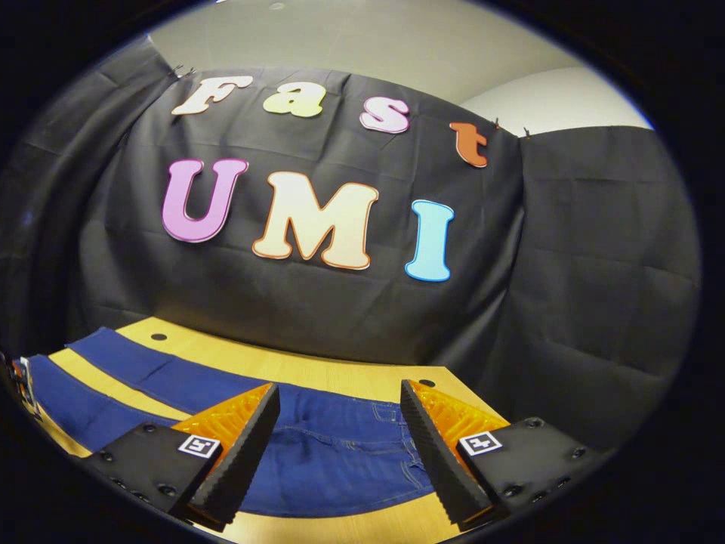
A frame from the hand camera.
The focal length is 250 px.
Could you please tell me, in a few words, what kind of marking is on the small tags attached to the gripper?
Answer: Black-and-white square marker patterns
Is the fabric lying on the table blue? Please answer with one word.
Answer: Yes
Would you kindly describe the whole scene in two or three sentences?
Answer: A wide fisheye view shows a two-fingered gripper with orange and black fingers over a light wooden table. Dark blue fabric that looks like a pair of jeans is laid out on the table. Behind it hangs a black cloth backdrop with colourful letters spelling "Fast UMI".
Measure the straight-line distance from the black cloth wall located at 327,302 to the spot at 309,151. (in mm) Number only.
Answer: 496
